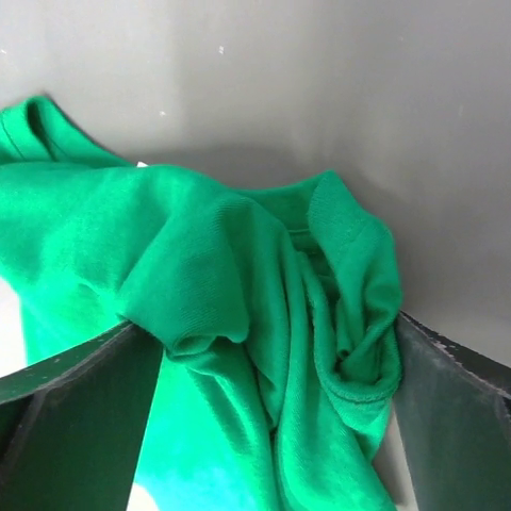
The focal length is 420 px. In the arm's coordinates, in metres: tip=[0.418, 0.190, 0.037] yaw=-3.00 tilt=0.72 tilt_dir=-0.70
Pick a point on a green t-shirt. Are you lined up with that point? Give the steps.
Green t-shirt: at (267, 292)
Going straight down, the gripper lands at: (272, 315)
Error right in the picture ≈ 0.005 m
Error up in the picture ≈ 0.014 m
Picture right, in the arm's axes = (cos(yaw), sin(yaw)) = (cos(-3.00), sin(-3.00)) = (-0.990, -0.141)
Picture up, in the arm's axes = (-sin(yaw), cos(yaw)) = (0.141, -0.990)
Move = error right × picture right + error up × picture up = 0.005 × (-0.990, -0.141) + 0.014 × (0.141, -0.990) = (-0.003, -0.015) m
Target = tip + move = (0.418, 0.190) + (-0.003, -0.015) = (0.415, 0.175) m
Length of the move = √((-0.003)² + (-0.015)²) = 0.015 m
Lined up (within 0.02 m)? 0.015 < 0.02, so yes
